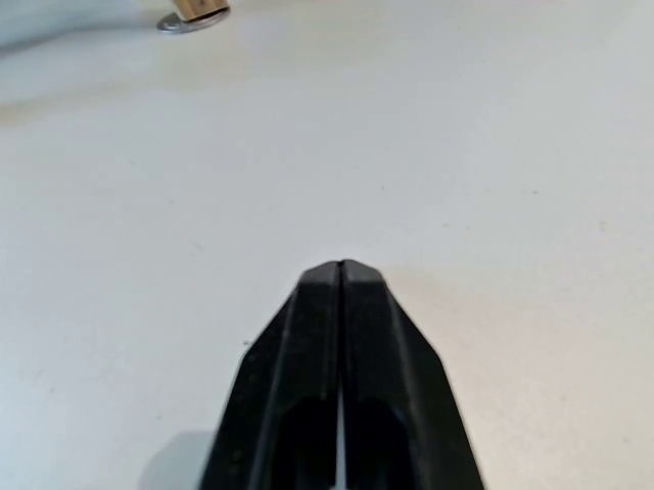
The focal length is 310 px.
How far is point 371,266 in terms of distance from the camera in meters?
0.098

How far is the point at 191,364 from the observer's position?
0.086 m

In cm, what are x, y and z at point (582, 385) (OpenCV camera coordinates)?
(6.0, 3.0, 7.4)

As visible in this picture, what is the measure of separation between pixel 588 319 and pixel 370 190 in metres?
0.077

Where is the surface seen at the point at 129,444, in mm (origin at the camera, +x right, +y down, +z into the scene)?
(-49, 45, 75)

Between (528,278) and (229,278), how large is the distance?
3.63 inches

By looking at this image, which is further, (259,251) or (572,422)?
(259,251)

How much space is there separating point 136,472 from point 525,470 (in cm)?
8.7

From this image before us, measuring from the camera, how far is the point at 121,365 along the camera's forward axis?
0.088 m

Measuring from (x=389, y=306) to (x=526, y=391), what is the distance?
0.124 feet

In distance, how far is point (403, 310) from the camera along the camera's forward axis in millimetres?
78

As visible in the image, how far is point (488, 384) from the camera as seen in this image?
7.6 cm

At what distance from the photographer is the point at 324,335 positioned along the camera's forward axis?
67mm

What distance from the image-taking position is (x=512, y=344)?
0.081 metres

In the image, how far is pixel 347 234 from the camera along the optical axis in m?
0.107

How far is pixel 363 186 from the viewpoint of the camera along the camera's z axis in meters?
0.121

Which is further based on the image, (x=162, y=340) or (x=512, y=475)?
(x=162, y=340)

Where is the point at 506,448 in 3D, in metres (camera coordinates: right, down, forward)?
(0.038, 0.041, 0.068)

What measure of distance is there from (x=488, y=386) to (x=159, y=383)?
0.279ft

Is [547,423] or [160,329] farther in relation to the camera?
[160,329]
